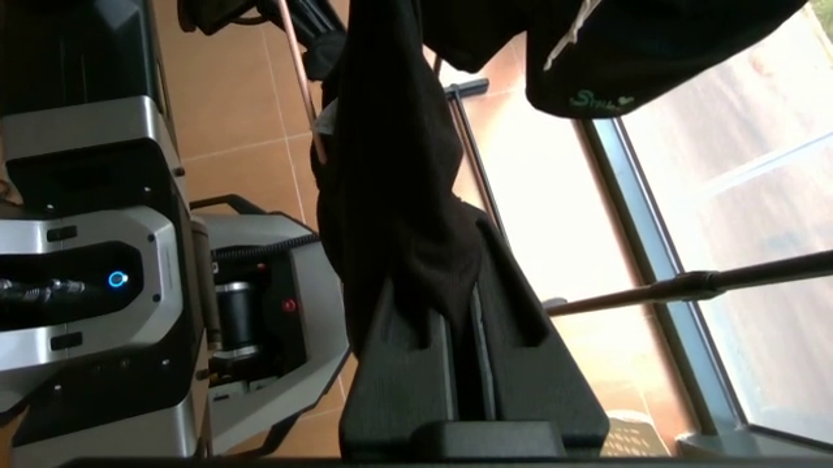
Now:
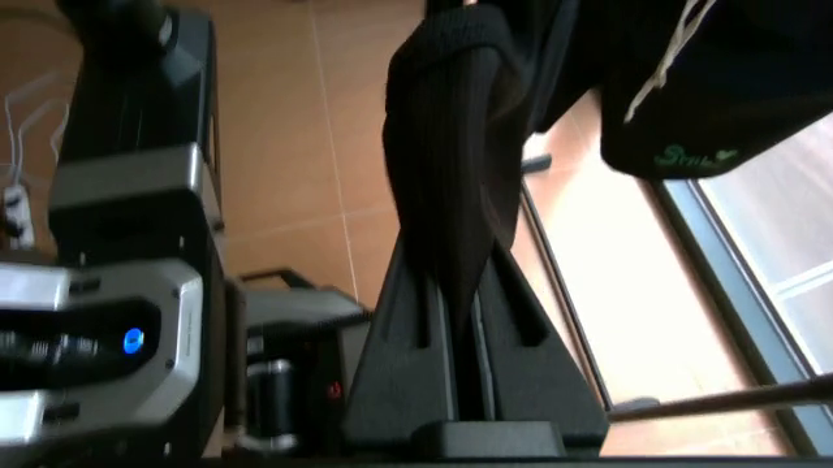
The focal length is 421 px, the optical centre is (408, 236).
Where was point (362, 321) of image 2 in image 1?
[311, 242]
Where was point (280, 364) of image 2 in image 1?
[236, 285]
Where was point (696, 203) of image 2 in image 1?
[614, 130]
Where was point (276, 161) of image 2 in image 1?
[209, 80]
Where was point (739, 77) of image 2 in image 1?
[636, 39]
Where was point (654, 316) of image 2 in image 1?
[569, 230]
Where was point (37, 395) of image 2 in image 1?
[41, 330]
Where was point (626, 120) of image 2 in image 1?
[545, 68]
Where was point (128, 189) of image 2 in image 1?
[86, 140]
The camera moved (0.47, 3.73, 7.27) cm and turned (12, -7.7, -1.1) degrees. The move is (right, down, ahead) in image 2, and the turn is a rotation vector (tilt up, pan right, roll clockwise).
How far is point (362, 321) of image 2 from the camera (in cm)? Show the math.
In image 1: (311, 242)
Lens distortion: small
Without the rotation = (311, 242) rotated by (-12, 7.7, 1.1) degrees = (367, 329)
Shift in y = 329 - 321 = 8 px, too small to triangulate
Depth ≈ 90.3 cm
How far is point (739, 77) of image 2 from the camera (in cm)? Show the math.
In image 1: (636, 39)
Lens distortion: too large to triangulate
Depth ≈ 42.8 cm
